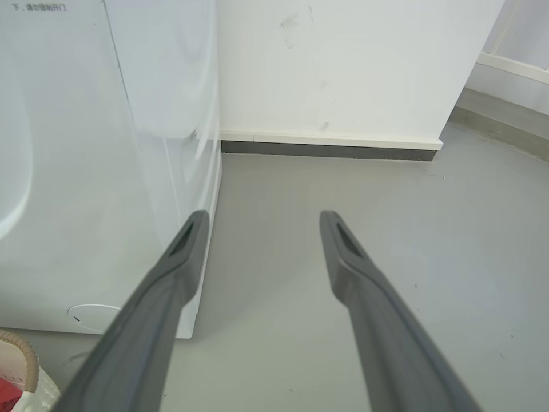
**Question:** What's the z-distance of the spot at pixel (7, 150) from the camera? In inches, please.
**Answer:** 8.7 inches

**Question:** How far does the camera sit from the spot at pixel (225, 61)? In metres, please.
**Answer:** 0.738 metres

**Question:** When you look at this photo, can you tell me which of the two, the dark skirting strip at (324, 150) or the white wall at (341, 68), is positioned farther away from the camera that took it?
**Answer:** the dark skirting strip

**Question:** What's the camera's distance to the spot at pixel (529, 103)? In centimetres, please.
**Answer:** 123.9 centimetres

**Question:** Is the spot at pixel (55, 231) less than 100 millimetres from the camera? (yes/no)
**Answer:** no

